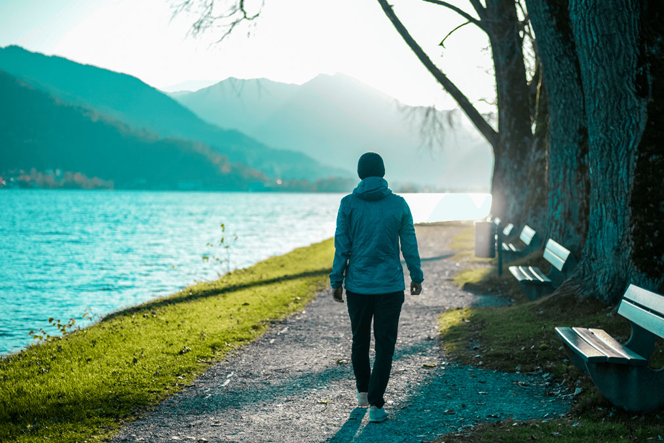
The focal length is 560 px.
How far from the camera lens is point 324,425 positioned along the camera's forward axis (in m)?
4.71

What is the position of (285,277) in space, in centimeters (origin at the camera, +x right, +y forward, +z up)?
(-120, 1453, -145)

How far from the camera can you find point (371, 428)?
4635 millimetres

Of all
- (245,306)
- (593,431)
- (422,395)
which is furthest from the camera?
(245,306)

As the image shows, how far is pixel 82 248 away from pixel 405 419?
29548mm

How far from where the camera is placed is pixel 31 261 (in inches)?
971

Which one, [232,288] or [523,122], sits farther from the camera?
[523,122]

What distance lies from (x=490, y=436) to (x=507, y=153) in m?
14.7

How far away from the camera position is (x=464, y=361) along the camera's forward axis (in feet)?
21.9

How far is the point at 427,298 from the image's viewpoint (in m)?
11.1

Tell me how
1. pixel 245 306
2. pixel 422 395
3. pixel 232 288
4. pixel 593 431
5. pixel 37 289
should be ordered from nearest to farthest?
pixel 593 431, pixel 422 395, pixel 245 306, pixel 232 288, pixel 37 289

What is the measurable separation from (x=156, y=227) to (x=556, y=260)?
42.2 meters

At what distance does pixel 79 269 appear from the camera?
21626mm

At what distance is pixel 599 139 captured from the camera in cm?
715

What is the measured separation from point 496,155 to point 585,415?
48.8 feet

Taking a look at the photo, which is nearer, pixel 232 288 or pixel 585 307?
pixel 585 307

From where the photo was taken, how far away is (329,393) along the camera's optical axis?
18.2ft

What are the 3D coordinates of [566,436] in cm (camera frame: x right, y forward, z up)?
(177, 416, -162)

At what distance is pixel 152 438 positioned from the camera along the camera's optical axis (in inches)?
178

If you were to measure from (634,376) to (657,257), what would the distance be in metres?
2.69

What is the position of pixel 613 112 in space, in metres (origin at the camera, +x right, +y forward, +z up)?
(3.51, 6.91, 1.36)

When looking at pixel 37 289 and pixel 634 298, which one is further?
pixel 37 289

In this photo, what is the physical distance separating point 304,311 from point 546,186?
8.80 m
